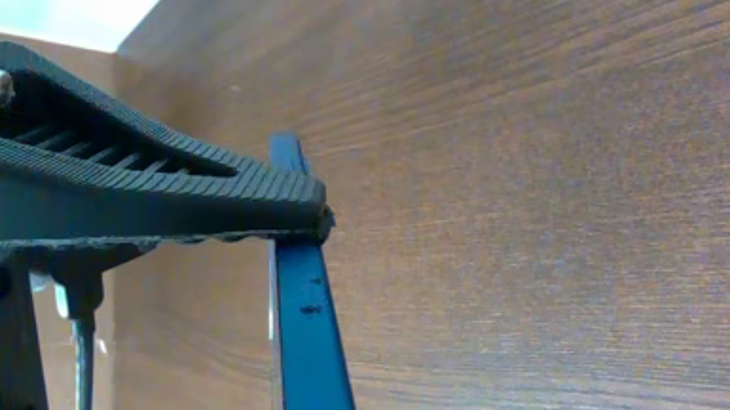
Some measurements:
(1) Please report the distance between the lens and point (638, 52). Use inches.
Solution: approx. 10.3 inches
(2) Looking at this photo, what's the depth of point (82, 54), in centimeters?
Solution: approx. 85.1 centimeters
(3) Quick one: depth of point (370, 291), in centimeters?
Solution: approx. 38.7 centimeters
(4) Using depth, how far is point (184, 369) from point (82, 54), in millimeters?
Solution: approx. 497 millimeters
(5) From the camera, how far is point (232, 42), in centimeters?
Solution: approx. 57.1 centimeters
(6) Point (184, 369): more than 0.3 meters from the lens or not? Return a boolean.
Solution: true
